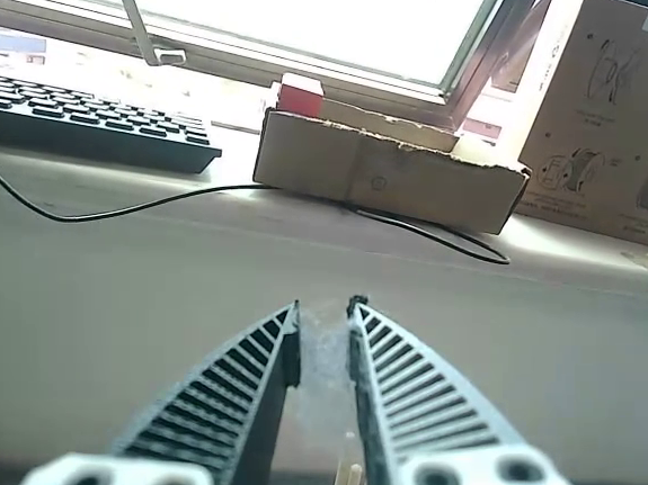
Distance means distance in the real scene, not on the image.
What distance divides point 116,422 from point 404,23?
58.7cm

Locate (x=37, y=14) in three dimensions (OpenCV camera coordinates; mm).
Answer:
(-346, -276, 615)

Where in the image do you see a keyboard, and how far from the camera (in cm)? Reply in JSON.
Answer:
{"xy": [92, 137], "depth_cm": 31.1}

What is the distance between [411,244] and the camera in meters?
0.362

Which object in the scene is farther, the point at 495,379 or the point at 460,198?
the point at 495,379

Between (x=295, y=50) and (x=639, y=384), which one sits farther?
(x=295, y=50)

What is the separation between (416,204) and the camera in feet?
1.161

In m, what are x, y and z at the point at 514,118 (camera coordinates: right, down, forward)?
(0.175, -0.114, 0.467)

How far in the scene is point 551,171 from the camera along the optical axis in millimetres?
443

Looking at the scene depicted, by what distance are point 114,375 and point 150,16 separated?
47.3 centimetres

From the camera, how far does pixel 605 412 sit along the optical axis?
50.7cm

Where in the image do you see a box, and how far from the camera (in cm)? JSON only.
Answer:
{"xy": [384, 176], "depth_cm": 34.2}

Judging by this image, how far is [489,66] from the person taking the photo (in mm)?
702

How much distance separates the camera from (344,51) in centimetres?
71.2

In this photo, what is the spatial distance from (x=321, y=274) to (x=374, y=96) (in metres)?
0.420

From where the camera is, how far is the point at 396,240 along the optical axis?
35.8 cm

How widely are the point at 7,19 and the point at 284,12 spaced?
336 mm

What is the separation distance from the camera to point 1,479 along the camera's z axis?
1.341 feet

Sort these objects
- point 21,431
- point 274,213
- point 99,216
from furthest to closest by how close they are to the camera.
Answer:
1. point 21,431
2. point 274,213
3. point 99,216
